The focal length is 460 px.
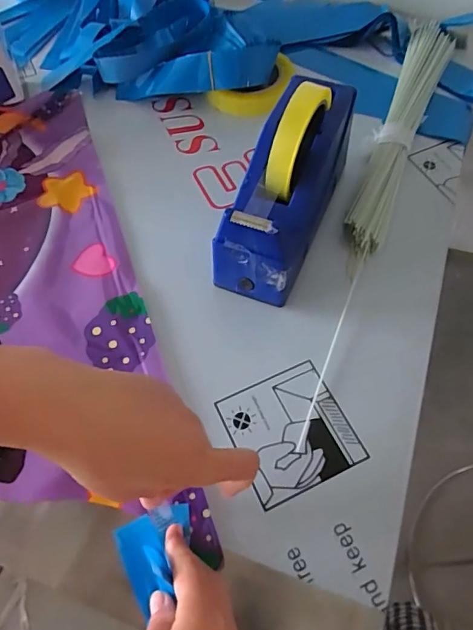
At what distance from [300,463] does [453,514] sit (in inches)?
22.51

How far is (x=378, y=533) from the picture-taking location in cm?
33.3

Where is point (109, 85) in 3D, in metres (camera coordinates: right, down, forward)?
(-0.161, -0.291, 0.590)

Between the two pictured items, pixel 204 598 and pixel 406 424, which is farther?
pixel 406 424

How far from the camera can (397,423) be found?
0.371 metres

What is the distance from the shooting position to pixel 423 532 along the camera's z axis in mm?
784

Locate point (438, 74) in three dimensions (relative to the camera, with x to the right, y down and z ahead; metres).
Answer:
(0.255, -0.303, 0.587)

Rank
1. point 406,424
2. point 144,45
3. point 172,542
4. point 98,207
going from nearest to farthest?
point 172,542
point 406,424
point 98,207
point 144,45

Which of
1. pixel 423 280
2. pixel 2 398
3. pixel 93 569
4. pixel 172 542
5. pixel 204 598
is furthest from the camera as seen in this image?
pixel 93 569

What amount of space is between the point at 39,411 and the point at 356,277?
0.311 meters

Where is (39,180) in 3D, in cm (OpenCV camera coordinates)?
(-22.1, -15.1, 52.0)

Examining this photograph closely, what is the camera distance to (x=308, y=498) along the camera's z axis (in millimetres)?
345

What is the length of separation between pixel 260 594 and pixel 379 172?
1.326 feet

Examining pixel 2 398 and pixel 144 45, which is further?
pixel 144 45

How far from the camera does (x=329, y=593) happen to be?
0.313 m

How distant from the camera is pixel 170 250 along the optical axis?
48.0 centimetres

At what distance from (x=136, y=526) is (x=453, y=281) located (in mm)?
906

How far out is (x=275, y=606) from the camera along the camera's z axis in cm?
31.3

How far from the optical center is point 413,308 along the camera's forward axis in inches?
16.61

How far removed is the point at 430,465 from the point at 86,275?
2.174ft

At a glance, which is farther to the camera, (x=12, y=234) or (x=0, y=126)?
(x=0, y=126)

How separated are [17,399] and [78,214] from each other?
314 millimetres

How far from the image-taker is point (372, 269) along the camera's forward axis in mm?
448
